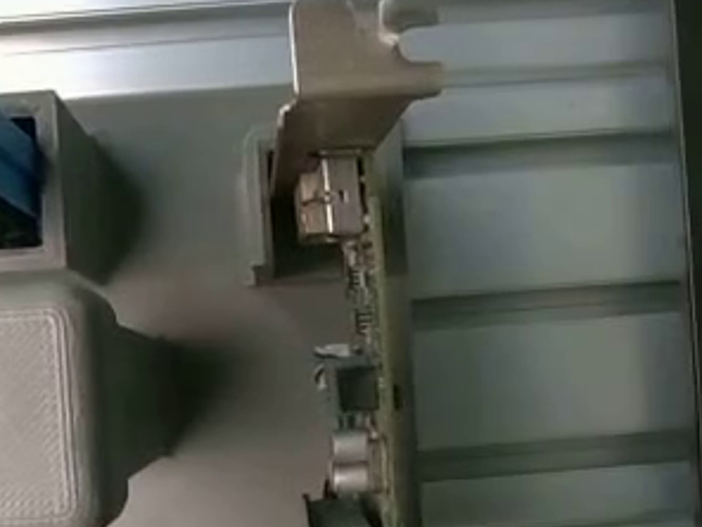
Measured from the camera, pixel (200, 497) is 9.2 inches away.
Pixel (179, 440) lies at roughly 9.3 inches from the camera.
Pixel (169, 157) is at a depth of 9.6 inches.
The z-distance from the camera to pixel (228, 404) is 9.3 inches.
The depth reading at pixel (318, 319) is 9.5 inches.
